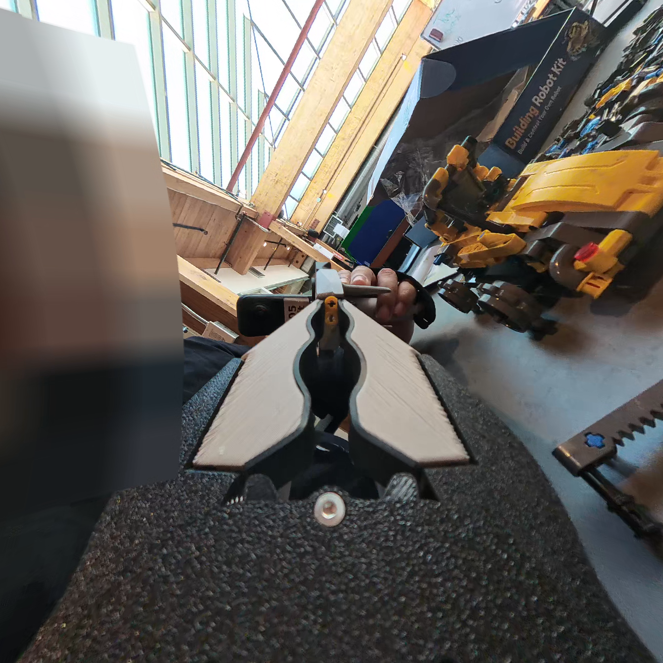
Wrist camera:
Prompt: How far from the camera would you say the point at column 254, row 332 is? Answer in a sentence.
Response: The point at column 254, row 332 sits about 0.30m away.

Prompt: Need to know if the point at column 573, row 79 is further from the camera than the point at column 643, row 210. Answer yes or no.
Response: yes

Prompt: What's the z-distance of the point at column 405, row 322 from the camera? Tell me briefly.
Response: Estimated at 0.28m.

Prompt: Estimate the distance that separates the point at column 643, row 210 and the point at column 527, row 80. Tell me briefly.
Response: roughly 0.41m

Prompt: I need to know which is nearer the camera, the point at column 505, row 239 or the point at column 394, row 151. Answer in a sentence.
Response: The point at column 505, row 239 sits closer.

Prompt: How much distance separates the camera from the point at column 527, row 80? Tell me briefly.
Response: 0.37m.

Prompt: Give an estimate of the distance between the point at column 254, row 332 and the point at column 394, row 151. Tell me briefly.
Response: Straight line: 0.37m.

